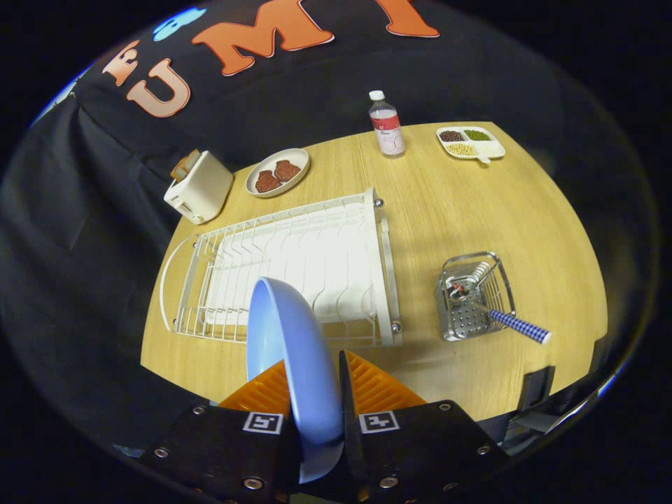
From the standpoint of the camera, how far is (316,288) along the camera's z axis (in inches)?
14.44

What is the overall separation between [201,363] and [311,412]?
1.409ft

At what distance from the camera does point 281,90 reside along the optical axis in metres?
0.483

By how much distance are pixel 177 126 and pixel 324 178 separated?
636 millimetres

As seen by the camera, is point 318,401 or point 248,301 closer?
point 318,401

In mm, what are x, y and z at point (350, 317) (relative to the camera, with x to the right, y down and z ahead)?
(22, 110, 323)

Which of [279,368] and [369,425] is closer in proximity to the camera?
[369,425]

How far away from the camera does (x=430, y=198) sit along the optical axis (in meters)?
0.395

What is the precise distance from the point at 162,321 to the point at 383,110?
0.784m

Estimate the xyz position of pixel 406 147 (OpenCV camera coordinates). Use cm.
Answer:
(17.4, -29.2, 48.6)

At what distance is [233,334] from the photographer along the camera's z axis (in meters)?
0.369

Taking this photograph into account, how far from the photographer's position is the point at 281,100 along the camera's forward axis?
0.517m

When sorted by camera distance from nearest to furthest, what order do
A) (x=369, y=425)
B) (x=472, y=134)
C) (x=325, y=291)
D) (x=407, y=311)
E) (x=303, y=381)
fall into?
(x=369, y=425), (x=303, y=381), (x=407, y=311), (x=325, y=291), (x=472, y=134)

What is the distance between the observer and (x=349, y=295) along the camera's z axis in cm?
34.3

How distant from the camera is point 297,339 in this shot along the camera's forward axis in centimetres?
10.2

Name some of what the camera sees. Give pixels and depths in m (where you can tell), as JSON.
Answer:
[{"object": "white wire dish rack", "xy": [299, 262]}, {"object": "clear bottle", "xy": [387, 126]}, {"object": "small metal basket", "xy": [473, 297], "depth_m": 0.264}, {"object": "wooden table", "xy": [460, 210], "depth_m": 0.362}, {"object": "white toaster", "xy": [200, 186], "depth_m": 0.512}, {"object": "spoon", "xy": [512, 324]}]

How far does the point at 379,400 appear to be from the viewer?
0.266 feet

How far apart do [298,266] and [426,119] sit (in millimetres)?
605
